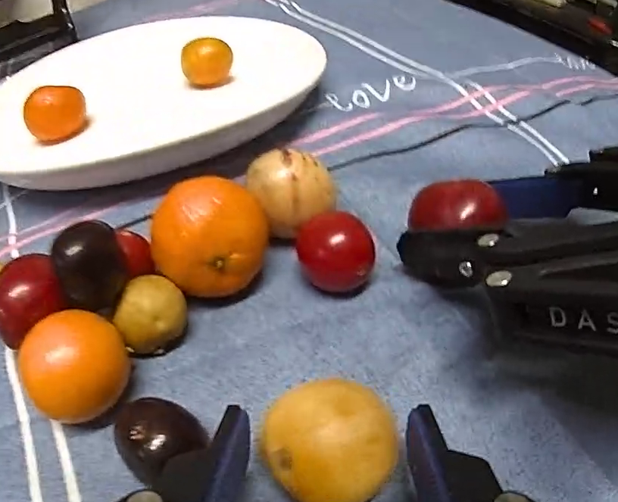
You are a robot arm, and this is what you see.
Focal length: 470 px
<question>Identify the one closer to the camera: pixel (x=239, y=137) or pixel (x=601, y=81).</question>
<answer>pixel (x=239, y=137)</answer>
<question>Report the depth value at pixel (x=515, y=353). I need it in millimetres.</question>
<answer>159</answer>
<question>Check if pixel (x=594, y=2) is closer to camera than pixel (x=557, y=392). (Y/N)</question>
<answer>N</answer>
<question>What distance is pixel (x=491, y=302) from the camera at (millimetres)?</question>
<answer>115</answer>
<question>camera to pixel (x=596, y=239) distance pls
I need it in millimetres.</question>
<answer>107</answer>
